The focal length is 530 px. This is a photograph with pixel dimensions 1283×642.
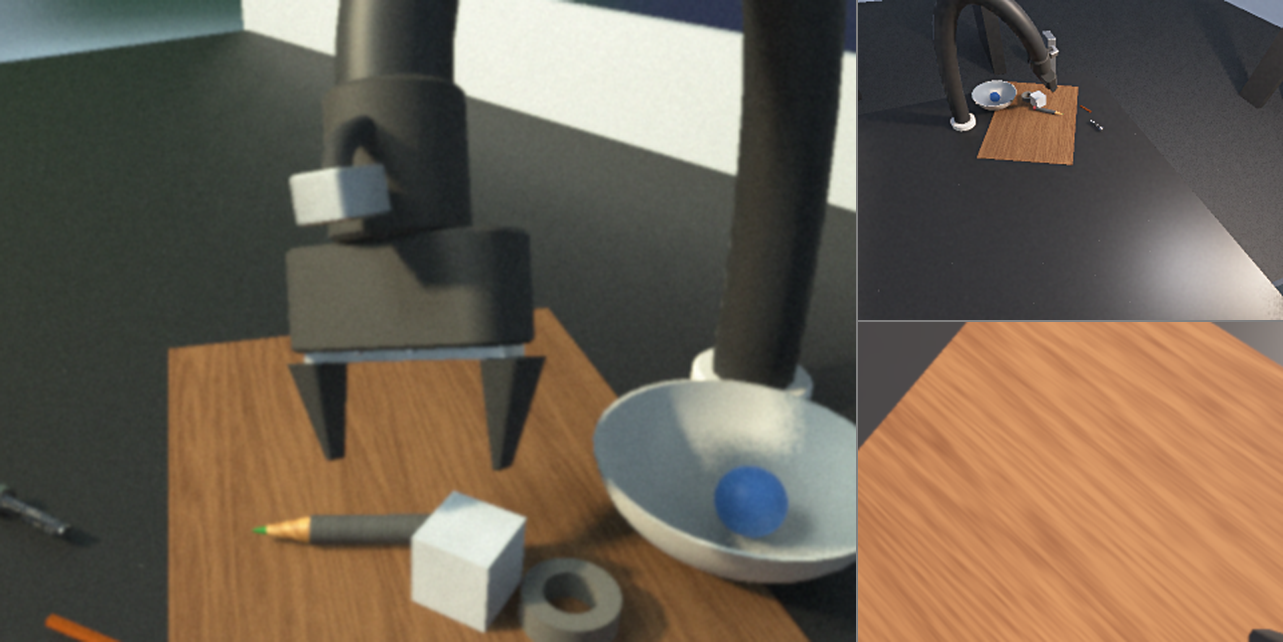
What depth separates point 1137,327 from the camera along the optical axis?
253 mm

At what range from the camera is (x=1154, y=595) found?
227mm

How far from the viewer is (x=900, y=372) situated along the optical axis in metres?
0.271

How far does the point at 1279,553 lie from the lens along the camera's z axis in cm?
22.4

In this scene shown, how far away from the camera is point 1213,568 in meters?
0.226

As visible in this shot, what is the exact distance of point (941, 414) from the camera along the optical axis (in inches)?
10.22

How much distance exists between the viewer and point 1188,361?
24.6 cm

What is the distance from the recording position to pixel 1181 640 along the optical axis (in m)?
0.222

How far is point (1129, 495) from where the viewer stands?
9.34 inches
